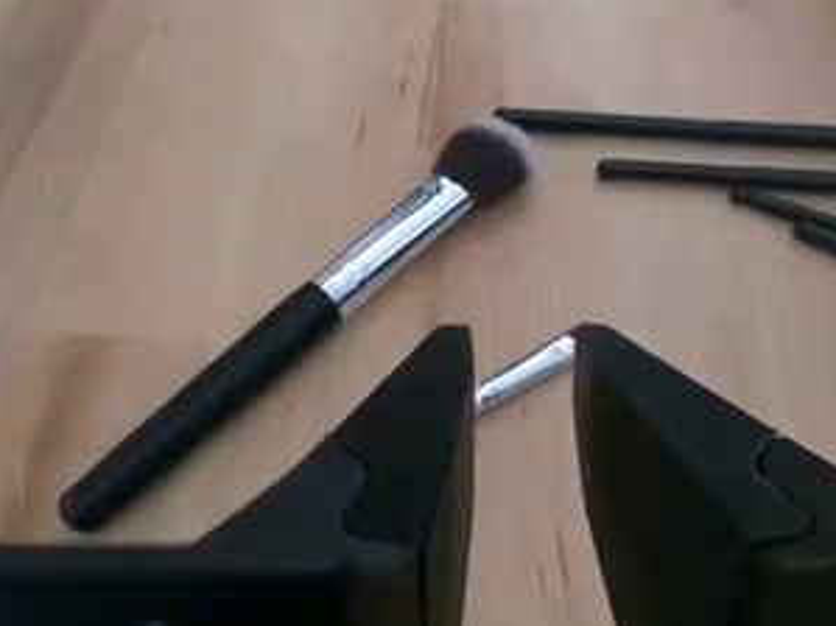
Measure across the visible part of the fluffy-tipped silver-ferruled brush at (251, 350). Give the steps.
Real size ≈ 13.3 cm
Opposite edges: (60, 506), (518, 134)
Apparent size = sqrt((518 - 60)^2 + (506 - 134)^2) = 590 px
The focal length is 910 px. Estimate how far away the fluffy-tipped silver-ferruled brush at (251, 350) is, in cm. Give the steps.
Depth = focal length * real size / apparent size = 910 * 13.3 / 590 = 20.5 cm
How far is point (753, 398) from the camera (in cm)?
19.7
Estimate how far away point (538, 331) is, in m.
0.208
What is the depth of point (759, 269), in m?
0.221
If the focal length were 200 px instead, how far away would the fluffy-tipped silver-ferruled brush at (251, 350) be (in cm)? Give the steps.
Depth = focal length * real size / apparent size = 200 * 13.3 / 590 = 4.5 cm
